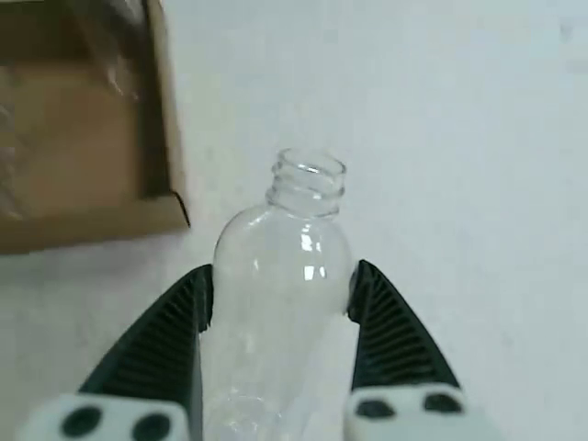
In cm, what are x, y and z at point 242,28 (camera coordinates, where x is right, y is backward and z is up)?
(-5.0, -34.6, 16.0)

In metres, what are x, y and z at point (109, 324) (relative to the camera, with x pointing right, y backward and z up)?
(-0.119, -0.258, -0.064)

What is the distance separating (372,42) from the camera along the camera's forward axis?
35.0cm

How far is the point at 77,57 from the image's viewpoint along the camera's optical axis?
0.320 m

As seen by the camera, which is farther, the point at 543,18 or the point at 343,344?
the point at 543,18

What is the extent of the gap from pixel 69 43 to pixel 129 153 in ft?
0.318

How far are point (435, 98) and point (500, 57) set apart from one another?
0.076 meters

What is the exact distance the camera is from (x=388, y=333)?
10.2 cm

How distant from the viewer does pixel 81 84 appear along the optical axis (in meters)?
0.317

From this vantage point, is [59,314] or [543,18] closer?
[59,314]

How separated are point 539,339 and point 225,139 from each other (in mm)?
254

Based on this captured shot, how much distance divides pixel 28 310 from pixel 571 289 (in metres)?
0.354

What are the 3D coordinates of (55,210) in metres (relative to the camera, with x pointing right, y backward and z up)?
(-0.166, -0.281, 0.007)

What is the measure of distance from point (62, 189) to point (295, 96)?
0.594 ft

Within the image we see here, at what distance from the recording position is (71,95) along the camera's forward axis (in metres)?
0.314

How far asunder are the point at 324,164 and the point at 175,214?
115 mm

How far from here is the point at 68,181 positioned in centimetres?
29.0

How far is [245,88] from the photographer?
0.325m

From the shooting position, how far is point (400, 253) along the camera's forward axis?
0.929 feet

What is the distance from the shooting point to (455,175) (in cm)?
30.9
